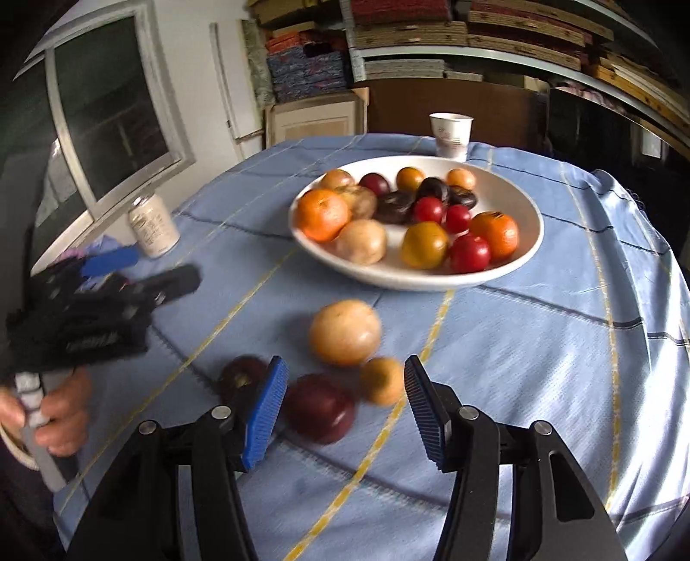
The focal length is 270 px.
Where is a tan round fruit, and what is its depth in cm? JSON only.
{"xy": [346, 330], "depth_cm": 15.6}
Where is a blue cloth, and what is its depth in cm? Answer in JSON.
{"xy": [518, 361], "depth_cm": 14.9}
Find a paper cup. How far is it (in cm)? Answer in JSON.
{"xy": [451, 129], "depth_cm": 35.4}
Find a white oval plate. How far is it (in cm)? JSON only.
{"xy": [497, 193], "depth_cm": 26.5}
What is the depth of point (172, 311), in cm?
23.4
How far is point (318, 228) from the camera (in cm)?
21.7
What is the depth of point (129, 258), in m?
0.176
